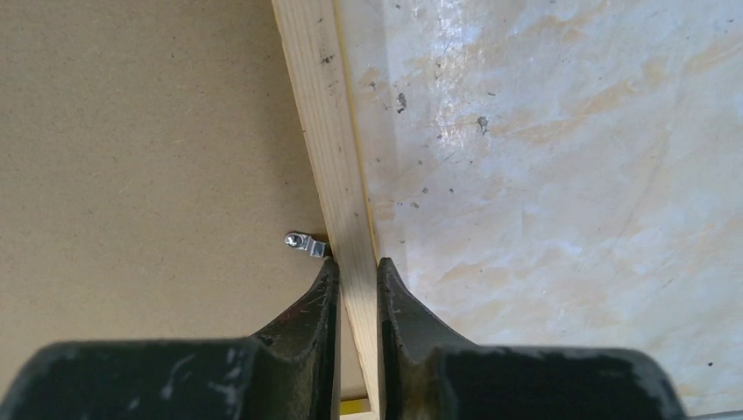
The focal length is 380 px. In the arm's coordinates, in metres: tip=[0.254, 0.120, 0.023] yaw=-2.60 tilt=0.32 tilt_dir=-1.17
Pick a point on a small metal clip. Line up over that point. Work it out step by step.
Small metal clip: at (300, 241)
Going straight down, the gripper lands at: (361, 255)
Offset right in the image ~ -0.024 m
Offset up in the image ~ 0.005 m
Image right, in the arm's axes = (cos(yaw), sin(yaw)) = (cos(-2.60), sin(-2.60)) = (-0.857, -0.516)
Image up, in the arm's axes = (-sin(yaw), cos(yaw)) = (0.516, -0.857)
Move = offset right * image right + offset up * image up = -0.024 * (-0.857, -0.516) + 0.005 * (0.516, -0.857) = (0.023, 0.008) m
New position = tip + move = (0.254, 0.120) + (0.023, 0.008) = (0.277, 0.128) m
Length of the move = sqrt(0.023**2 + 0.008**2) = 0.024 m
Lined up before the move (within 0.02 m)? 0.024 >= 0.02, so no
